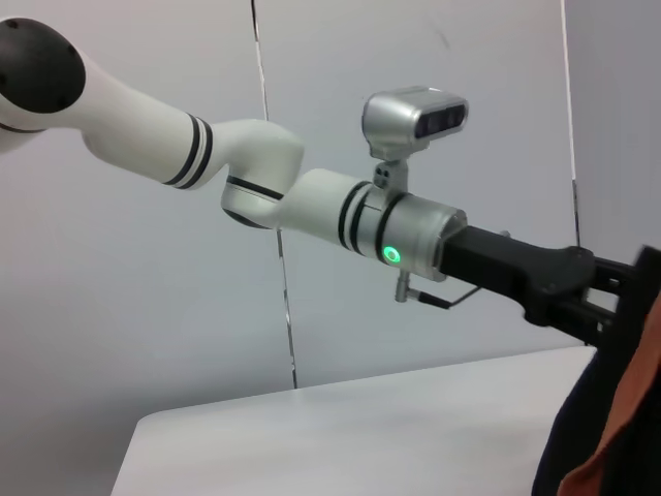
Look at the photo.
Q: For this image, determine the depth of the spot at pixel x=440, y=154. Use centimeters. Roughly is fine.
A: 82
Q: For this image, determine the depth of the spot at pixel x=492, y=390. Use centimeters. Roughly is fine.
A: 72
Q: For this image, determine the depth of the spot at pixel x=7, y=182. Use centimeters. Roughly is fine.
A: 73
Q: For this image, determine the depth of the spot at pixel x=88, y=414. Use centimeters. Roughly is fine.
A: 77
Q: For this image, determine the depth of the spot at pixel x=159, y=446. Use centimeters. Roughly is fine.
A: 65
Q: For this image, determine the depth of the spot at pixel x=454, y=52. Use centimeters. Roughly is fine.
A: 81
